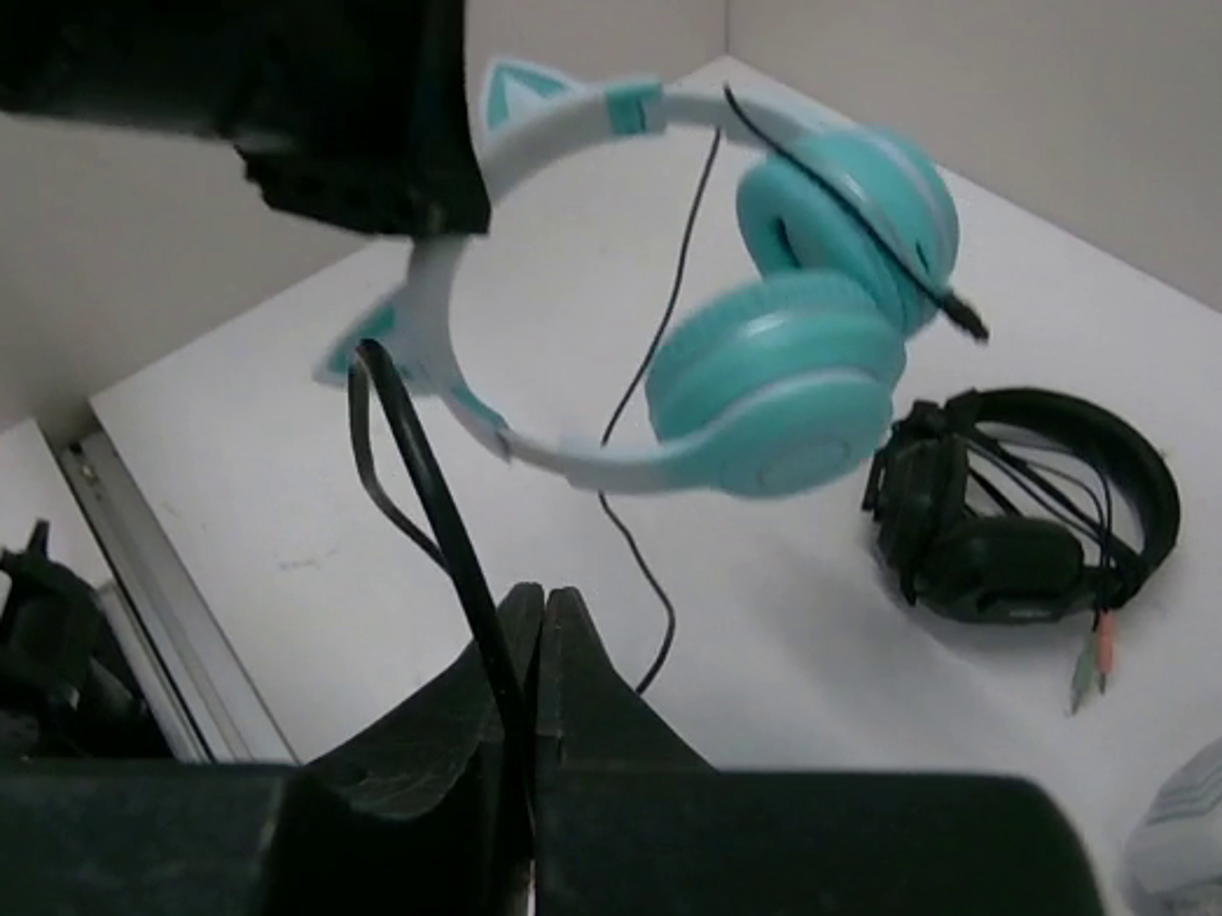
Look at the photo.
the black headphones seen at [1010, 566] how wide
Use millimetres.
183 mm
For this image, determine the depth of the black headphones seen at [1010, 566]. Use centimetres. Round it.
49 cm
